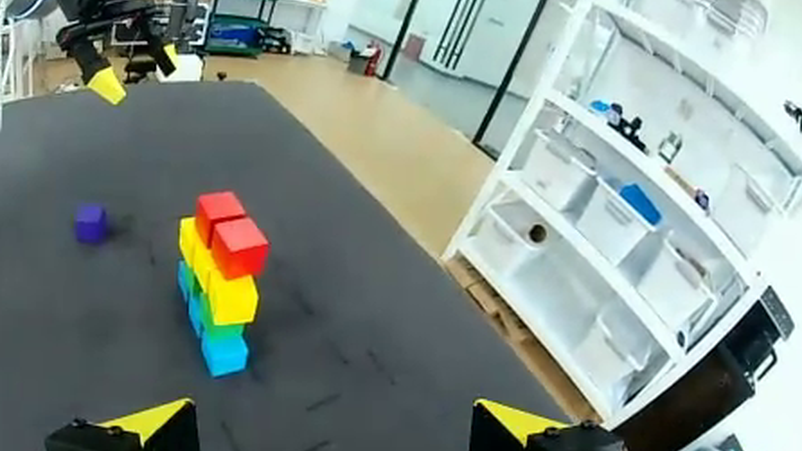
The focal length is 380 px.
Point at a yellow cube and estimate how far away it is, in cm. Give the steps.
Location: (234, 299)
Opposite edges: (209, 295), (258, 295)
Size in the image = 258 − 209 = 49 px
Actual size ≈ 3.5 cm
Distance from the camera = focal length × actual size ÷ size in the image = 380 × 3.5 ÷ 49 = 27.1 cm
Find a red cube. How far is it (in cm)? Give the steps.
Location: (238, 241)
Opposite edges: (236, 219), (244, 276)
Size in the image = √((244 − 236)² + (276 − 219)²) = 58 px
Actual size ≈ 4.1 cm
Distance from the camera = focal length × actual size ÷ size in the image = 380 × 4.1 ÷ 58 = 26.9 cm
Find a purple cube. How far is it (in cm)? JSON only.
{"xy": [90, 214], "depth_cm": 33.6}
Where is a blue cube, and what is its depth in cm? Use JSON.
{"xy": [225, 353], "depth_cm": 28.9}
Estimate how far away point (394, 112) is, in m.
3.239
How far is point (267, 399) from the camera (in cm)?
30.2
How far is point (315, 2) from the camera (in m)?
3.551
